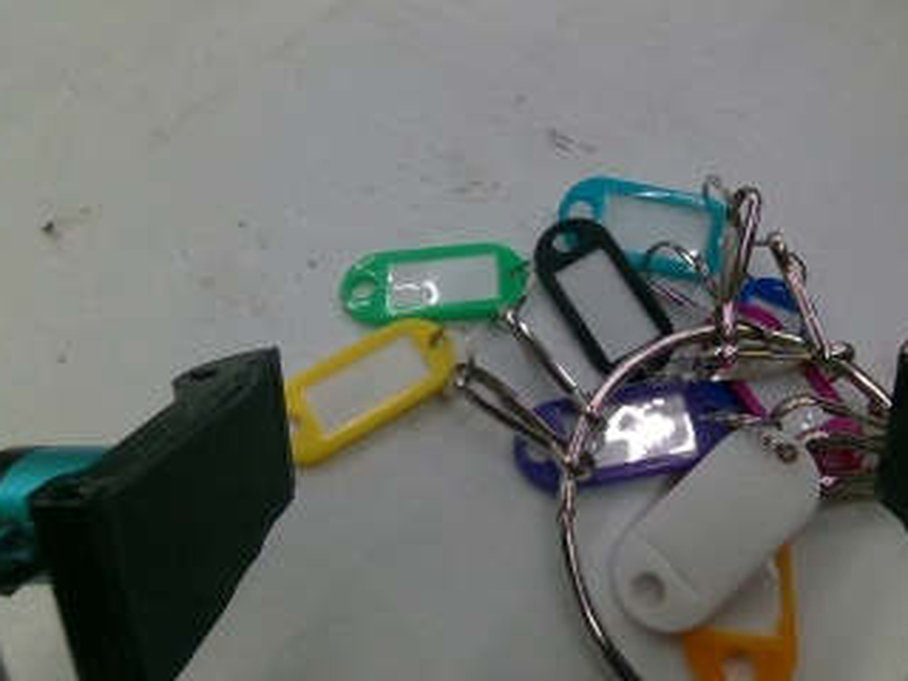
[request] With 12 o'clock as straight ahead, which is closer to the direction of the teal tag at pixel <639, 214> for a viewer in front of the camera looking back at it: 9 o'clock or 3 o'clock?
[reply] 9 o'clock
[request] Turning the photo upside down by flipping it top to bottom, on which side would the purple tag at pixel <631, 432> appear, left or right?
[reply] right
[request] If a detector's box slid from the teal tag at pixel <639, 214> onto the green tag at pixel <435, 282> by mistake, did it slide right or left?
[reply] left
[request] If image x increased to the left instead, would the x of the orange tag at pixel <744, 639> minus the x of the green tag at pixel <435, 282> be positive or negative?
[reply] negative
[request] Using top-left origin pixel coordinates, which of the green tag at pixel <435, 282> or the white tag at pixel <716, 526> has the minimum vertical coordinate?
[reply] the green tag
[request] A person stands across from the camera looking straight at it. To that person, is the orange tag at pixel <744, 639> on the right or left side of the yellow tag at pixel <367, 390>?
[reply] left
